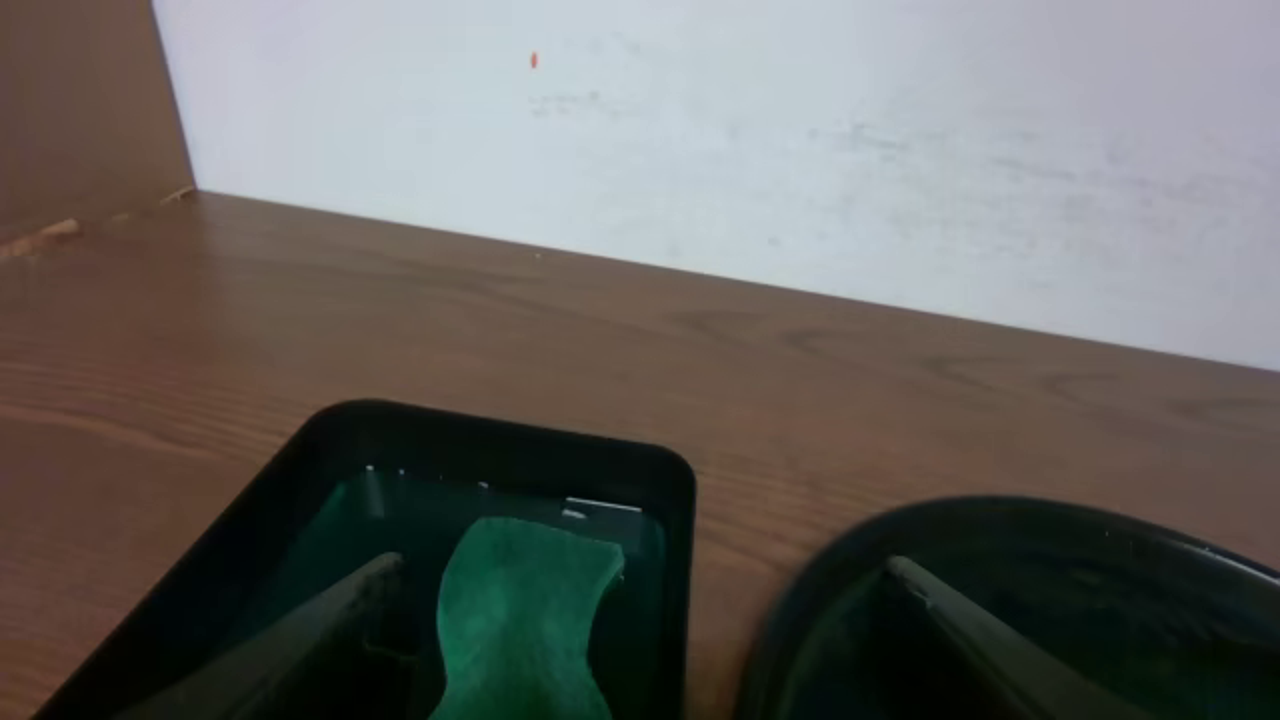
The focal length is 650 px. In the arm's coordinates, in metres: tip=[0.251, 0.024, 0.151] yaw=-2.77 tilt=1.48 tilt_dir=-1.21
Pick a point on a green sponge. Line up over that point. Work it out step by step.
Green sponge: pixel (531, 573)
Going straight down, the gripper lands: below the picture
Gap right in the picture: about -0.029 m
Gap up in the picture: about 0.120 m
Picture right, in the arm's axes = (cos(yaw), sin(yaw)) = (cos(-2.77), sin(-2.77)) = (-0.932, -0.363)
Picture up, in the arm's axes = (-sin(yaw), cos(yaw)) = (0.363, -0.932)
Move = gap right * picture right + gap up * picture up = -0.029 * (-0.932, -0.363) + 0.120 * (0.363, -0.932) = (0.071, -0.101) m
Target = tip + move = (0.251, 0.024) + (0.071, -0.101) = (0.322, -0.077) m
Distance to move = sqrt(0.071^2 + (-0.101)^2) = 0.123 m
Already lined up (within 0.02 m)? 0.123 >= 0.02, so no
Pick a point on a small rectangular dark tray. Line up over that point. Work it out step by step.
Small rectangular dark tray: pixel (389, 473)
Going straight down, the gripper lands: below the picture
Gap right in the picture: about -0.118 m
Gap up in the picture: about 0.199 m
Picture right, in the arm's axes = (cos(yaw), sin(yaw)) = (cos(-2.77), sin(-2.77)) = (-0.932, -0.363)
Picture up, in the arm's axes = (-sin(yaw), cos(yaw)) = (0.363, -0.932)
Move = gap right * picture right + gap up * picture up = -0.118 * (-0.932, -0.363) + 0.199 * (0.363, -0.932) = (0.182, -0.143) m
Target = tip + move = (0.251, 0.024) + (0.182, -0.143) = (0.433, -0.119) m
Distance to move = sqrt(0.182^2 + (-0.143)^2) = 0.231 m
Already lined up (within 0.02 m)? 0.231 >= 0.02, so no
